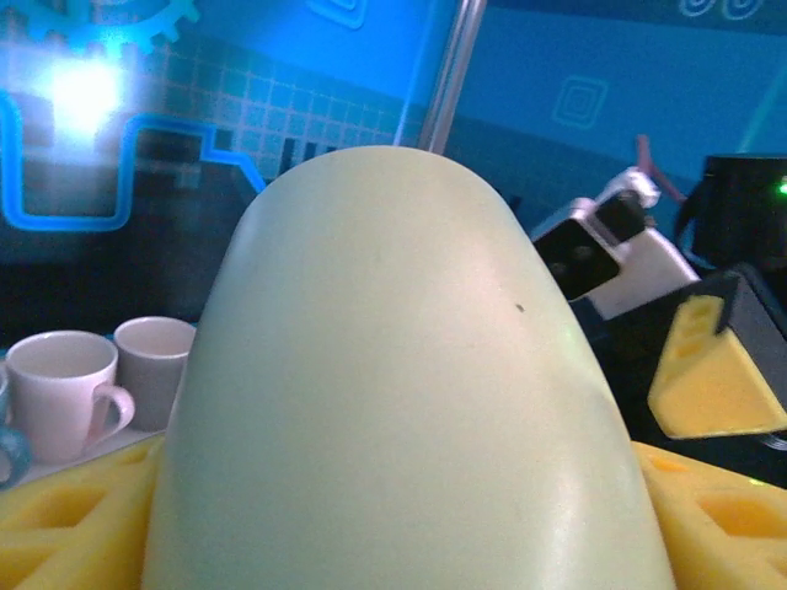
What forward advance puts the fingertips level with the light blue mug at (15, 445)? Approx. 17.9 cm.
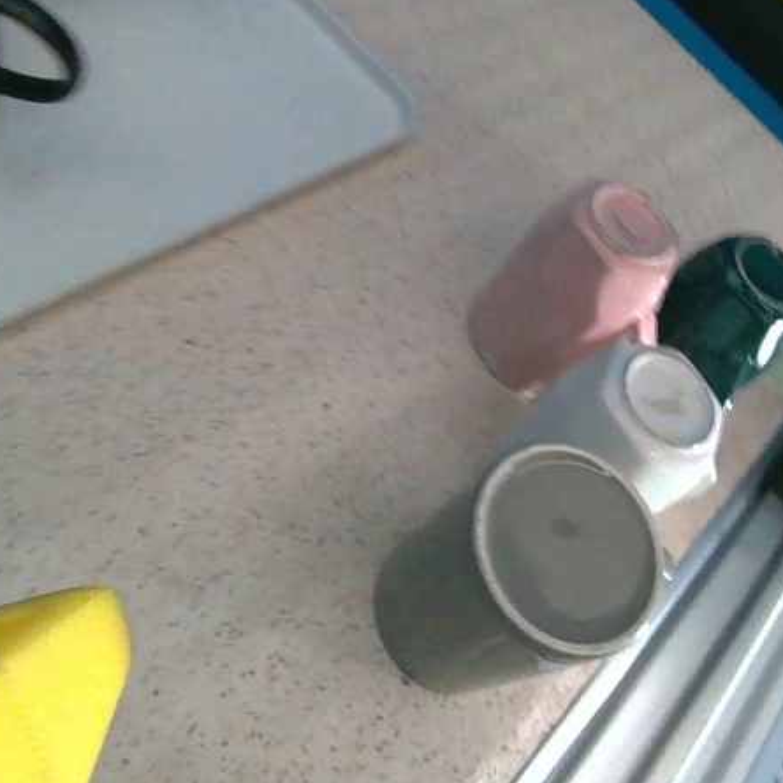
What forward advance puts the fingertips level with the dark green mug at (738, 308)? Approx. 25.9 cm.
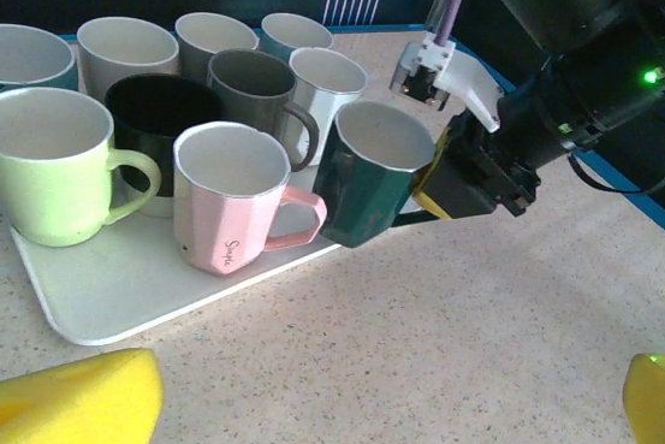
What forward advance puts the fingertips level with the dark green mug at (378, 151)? Approx. 26.3 cm.
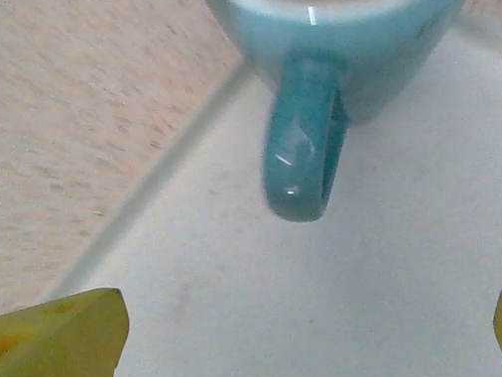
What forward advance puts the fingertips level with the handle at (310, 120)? Approx. 1.8 cm.
